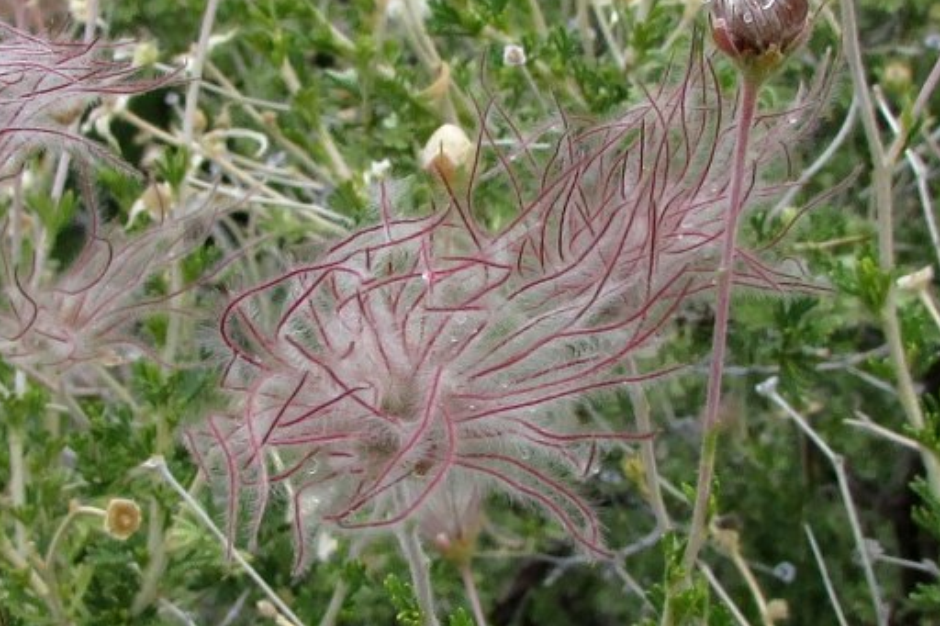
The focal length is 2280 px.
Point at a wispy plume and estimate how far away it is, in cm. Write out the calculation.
Position in the image: (485, 327)
Edges: (226, 498), (810, 112)
Size in the image = sqrt((810 - 226)^2 + (498 - 112)^2) = 700 px
Real size: about 7.4 cm
Distance = focal length * real size / size in the image = 2280 * 7.4 / 700 = 24.1 cm
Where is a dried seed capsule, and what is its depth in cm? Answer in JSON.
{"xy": [759, 13], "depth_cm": 21.5}
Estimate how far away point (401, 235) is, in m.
0.247
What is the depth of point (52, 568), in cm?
28.3
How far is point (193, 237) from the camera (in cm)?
28.9
